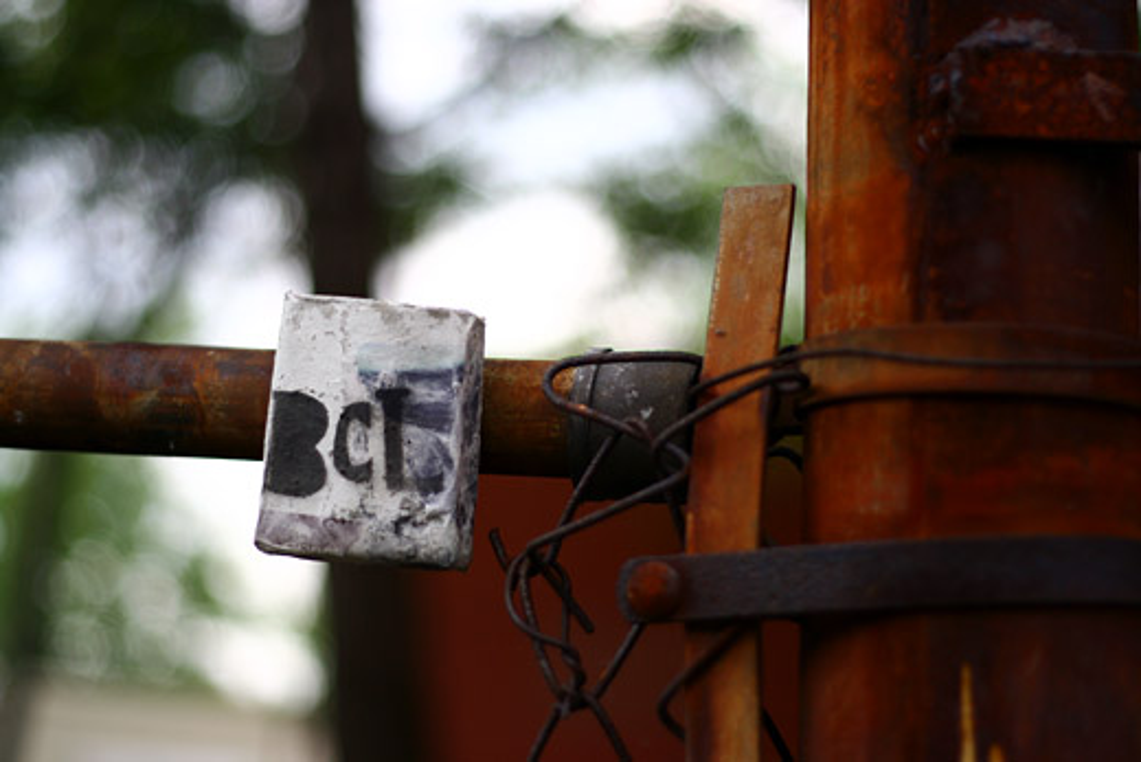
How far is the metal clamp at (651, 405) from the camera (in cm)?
88.0
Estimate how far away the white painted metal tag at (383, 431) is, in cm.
88.1
